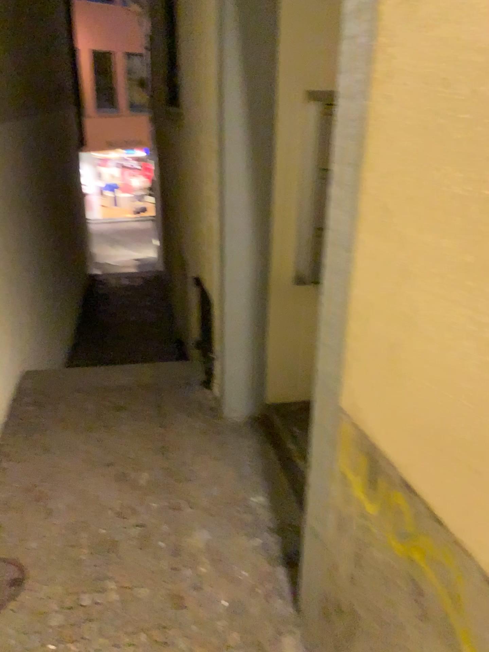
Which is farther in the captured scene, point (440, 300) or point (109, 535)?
point (109, 535)

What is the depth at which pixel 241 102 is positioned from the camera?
270 cm

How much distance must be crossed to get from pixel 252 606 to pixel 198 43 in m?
2.82

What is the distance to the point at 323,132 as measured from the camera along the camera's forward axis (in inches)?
106

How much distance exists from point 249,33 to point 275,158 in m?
0.60

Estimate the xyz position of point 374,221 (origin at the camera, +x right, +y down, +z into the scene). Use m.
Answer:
(0.28, -0.21, 1.17)

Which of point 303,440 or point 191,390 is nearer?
point 303,440

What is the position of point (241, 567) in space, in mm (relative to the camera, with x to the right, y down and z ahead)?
(-6, 1055, 2299)

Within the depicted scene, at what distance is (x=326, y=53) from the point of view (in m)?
2.66

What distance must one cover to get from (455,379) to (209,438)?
2418 mm

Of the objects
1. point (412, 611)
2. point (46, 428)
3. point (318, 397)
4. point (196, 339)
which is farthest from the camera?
point (196, 339)

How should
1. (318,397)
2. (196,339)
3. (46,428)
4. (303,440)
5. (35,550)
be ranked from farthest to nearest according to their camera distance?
(196,339) → (46,428) → (303,440) → (35,550) → (318,397)

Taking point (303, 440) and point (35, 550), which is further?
point (303, 440)

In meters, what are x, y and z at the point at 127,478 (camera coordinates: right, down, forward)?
(-0.61, 0.83, 2.83)

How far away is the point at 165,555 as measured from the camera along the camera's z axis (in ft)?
7.77

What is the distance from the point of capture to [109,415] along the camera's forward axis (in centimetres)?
340

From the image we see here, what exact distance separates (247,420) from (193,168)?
1.58 meters

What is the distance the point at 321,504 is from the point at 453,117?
1.16 m

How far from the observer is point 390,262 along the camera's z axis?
3.64 ft

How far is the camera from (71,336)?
4.47 metres

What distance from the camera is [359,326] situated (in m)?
1.28

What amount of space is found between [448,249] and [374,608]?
889 millimetres

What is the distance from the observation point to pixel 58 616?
2082 mm
